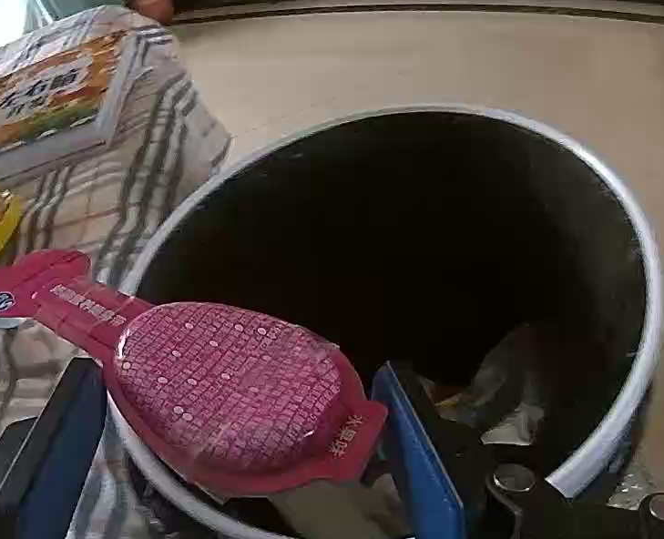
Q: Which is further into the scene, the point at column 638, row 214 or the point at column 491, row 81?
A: the point at column 491, row 81
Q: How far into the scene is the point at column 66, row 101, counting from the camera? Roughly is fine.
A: 38 centimeters
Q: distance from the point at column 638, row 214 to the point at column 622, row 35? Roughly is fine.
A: 134 centimeters
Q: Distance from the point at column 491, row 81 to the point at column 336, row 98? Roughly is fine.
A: 38 centimeters
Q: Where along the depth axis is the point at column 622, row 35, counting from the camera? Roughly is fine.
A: 121 centimeters
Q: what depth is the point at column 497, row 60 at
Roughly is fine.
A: 126 centimeters
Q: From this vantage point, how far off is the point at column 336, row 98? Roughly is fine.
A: 131 centimeters
